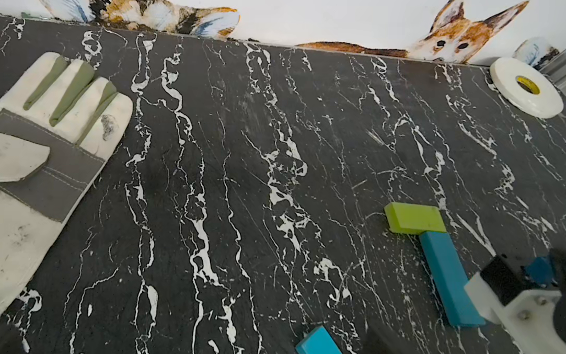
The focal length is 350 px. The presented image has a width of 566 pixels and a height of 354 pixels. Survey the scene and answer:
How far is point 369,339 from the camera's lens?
0.107 m

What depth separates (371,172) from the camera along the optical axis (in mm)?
484

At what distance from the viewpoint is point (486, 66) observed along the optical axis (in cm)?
76.3

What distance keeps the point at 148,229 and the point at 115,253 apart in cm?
3.8

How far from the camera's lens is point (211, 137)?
0.408m

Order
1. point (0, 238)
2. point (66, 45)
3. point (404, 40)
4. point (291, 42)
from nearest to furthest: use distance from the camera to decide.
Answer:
point (0, 238) → point (66, 45) → point (291, 42) → point (404, 40)

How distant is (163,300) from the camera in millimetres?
305

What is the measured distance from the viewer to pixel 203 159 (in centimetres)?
38.8

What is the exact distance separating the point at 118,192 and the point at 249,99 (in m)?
0.210

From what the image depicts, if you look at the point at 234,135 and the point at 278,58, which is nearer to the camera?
the point at 234,135

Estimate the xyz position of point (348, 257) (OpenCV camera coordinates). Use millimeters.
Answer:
(62, 77, 410)

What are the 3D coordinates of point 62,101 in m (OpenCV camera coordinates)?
(-0.240, -0.077, 0.336)

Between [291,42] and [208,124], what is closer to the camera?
[208,124]

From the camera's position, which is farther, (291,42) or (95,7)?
(291,42)

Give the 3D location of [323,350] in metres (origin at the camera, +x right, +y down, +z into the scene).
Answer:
(0.029, 0.139, 0.335)

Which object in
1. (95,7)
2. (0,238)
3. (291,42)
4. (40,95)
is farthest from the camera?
(291,42)

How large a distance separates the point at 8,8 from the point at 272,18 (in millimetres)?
377

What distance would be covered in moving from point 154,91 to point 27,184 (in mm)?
180

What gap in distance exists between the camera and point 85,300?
0.901ft

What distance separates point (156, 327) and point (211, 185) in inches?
5.66

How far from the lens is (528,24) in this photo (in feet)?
2.280

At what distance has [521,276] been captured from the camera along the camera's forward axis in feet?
1.050

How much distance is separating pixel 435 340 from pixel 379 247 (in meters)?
0.091
